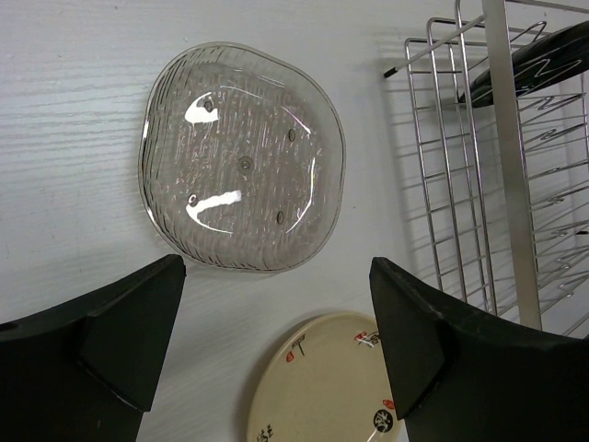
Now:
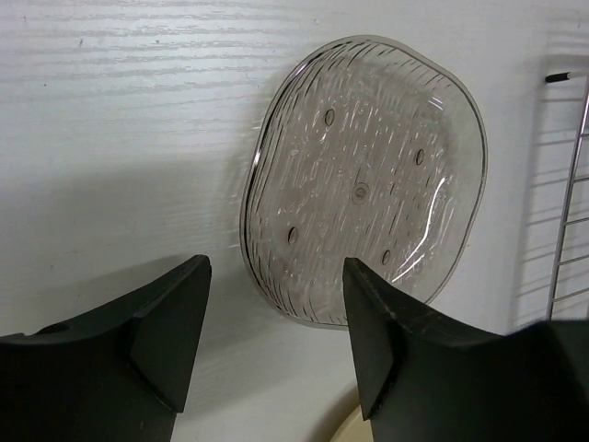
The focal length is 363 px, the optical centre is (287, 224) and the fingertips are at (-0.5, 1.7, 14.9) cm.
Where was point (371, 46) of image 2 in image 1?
[226, 50]
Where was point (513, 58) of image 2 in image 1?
[353, 60]
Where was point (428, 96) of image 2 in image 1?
[286, 87]
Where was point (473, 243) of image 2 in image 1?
[358, 205]
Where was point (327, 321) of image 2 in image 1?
[231, 266]
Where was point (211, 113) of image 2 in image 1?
[109, 107]
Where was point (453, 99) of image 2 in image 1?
[305, 88]
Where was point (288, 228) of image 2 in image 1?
[187, 194]
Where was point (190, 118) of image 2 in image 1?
[92, 111]
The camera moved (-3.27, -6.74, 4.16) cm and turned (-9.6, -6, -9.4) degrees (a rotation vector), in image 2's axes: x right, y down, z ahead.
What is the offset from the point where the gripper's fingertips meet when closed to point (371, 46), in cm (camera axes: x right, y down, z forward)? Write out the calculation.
Match in image 1: (226, 50)
Lens distortion: small
With the camera's turn undone = (226, 50) rotated by (9.6, 6, 9.4) degrees = (297, -36)
Shift in y = -36 − 46 = -82 px
Pixels from centre = -36 − 224 = -260 px
Depth = (focal length × move down − pixels from centre × move ahead) ÷ shift = (363 × (-6.74) − (-260) × 4.16) ÷ (-82) = (-2446.62 − (-1081.6)) ÷ (-82) = -1365.02 ÷ (-82) = 16.6 cm
Right of the camera = (x − centre x) × depth ÷ focal length = (371 − 287) × 16.6 ÷ 363 = 3.8 cm
Down from the camera = (y − centre y) × depth ÷ focal length = (46 − 224) × 16.6 ÷ 363 = -8.1 cm
From the fingertips = (right, down, depth) − fingertips = (3.8, -8.1, 16.6) − (-0.5, 1.7, 14.9) = (4.3, -9.8, 1.7) cm
Between the fingers? no
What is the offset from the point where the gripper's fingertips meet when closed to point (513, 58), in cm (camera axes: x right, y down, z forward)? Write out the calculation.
Match in image 1: (353, 60)
Lens distortion: small
With the camera's turn undone = (353, 60) rotated by (9.6, 6, 9.4) degrees = (437, -8)
Shift in x = 437 − 513 = -76 px
Pixels from centre = 437 − 287 = 150 px
Depth = (focal length × move right − pixels from centre × move ahead) ÷ shift = (363 × (-3.27) − 150 × 4.16) ÷ (-76) = (-1187.01 − 624) ÷ (-76) = -1811.01 ÷ (-76) = 23.8 cm
Right of the camera ≈ 15.0 cm
Down from the camera ≈ -11.1 cm
From the fingertips = (right, down, depth) − fingertips = (15.0, -11.1, 23.8) − (-0.5, 1.7, 14.9) = (15.5, -12.8, 8.9) cm
Between the fingers? no
